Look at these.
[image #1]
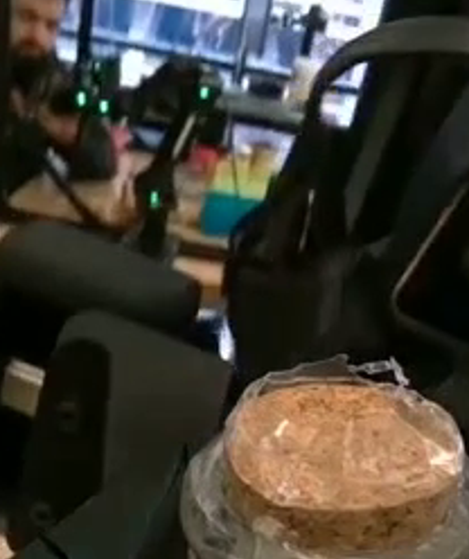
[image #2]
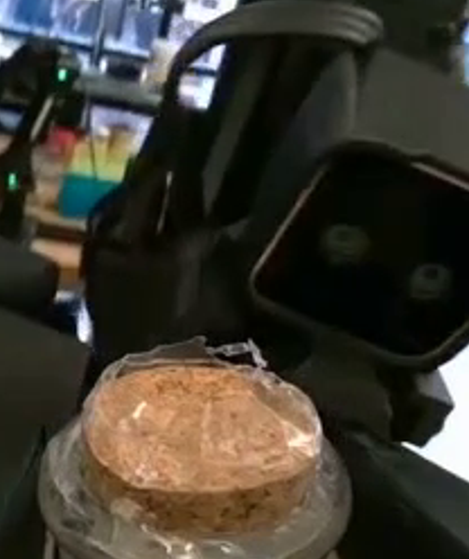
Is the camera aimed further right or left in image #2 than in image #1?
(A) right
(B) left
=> A
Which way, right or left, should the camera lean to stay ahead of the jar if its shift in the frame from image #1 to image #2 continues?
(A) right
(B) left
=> B
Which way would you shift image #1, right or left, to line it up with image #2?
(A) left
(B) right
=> A
